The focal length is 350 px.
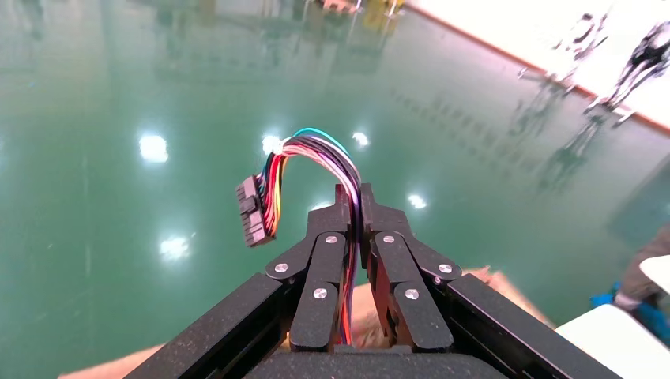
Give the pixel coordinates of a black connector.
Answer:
(253,212)

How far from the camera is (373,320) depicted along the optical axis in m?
0.28
